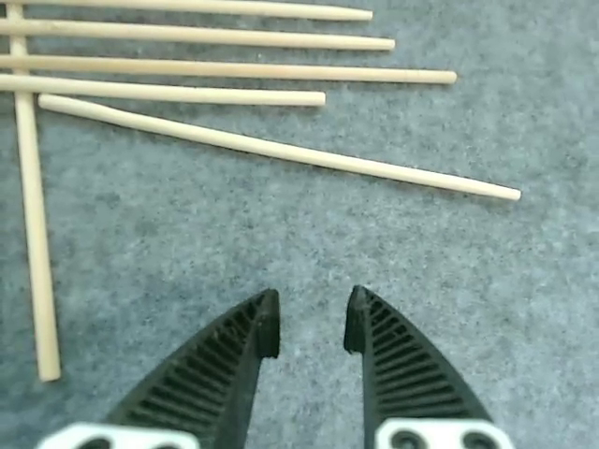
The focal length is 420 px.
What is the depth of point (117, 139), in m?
0.159
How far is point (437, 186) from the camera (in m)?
0.177
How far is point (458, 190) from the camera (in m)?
0.178
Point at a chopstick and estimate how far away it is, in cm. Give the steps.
Location: (71, 107)
Edge pixels: (38, 101), (519, 198)
Span in pixels = √((519 − 38)² + (198 − 101)²) = 491 px
Physical span ≈ 19.3 cm
Depth = focal length × physical span / span in pixels = 420 × 19.3 / 491 = 16.5 cm
